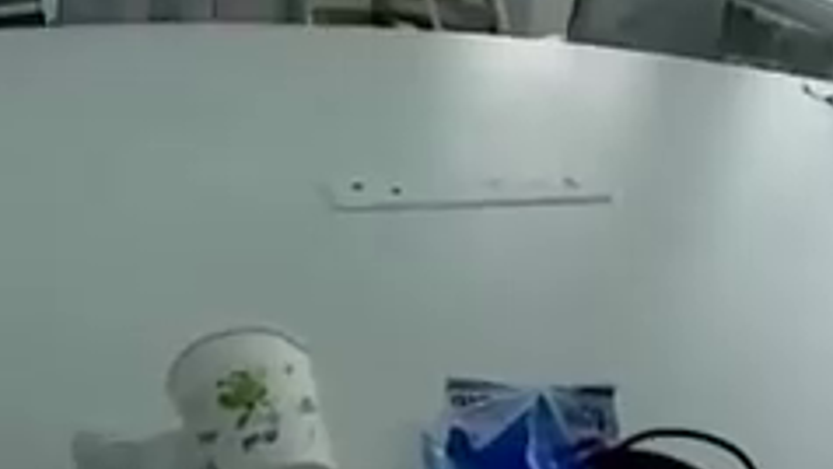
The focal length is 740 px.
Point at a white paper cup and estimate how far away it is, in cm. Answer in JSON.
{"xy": [243, 383], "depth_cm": 33.3}
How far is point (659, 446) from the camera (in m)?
0.421
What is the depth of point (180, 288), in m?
0.488
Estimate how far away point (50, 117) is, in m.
0.705
